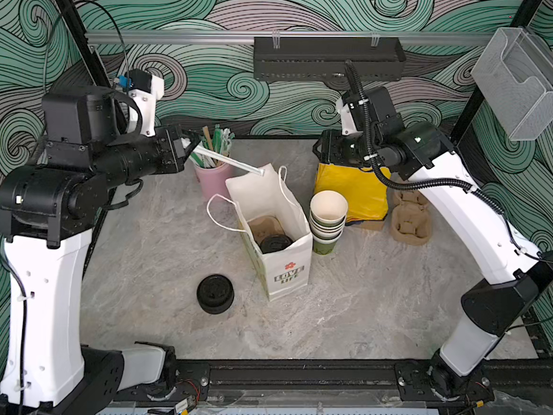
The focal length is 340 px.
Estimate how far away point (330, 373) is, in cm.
77.5
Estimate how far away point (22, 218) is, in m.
0.33
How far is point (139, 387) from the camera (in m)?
0.69
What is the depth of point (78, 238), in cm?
35.8
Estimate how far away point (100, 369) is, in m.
0.41
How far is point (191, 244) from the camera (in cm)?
96.8
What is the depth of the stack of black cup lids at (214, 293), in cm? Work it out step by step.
Actual span ≈ 9.2 cm
Edge pixels: (197, 286), (232, 300)
Span in the image = √((232 - 197)² + (300 - 286)²) = 38 px
Distance from the camera = focal length × actual span / span in the image = 340 × 9.2 / 38 = 82.3 cm
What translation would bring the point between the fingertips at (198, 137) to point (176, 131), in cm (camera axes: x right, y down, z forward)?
-0.8, -0.1, -9.8
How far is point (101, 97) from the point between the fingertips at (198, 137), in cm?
20.1
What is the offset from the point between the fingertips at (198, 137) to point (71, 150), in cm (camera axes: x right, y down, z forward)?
-9.1, 3.0, -19.9
